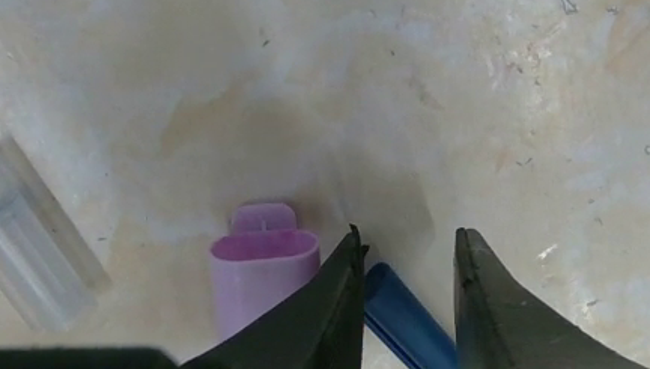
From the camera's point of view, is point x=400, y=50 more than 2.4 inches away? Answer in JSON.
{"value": true}
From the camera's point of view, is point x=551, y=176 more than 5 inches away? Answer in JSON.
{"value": true}
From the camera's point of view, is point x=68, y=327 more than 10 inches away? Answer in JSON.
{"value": false}
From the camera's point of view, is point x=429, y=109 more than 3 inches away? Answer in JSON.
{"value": true}
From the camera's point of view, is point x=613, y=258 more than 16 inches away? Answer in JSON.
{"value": false}
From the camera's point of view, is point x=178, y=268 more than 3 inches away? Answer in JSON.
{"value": true}
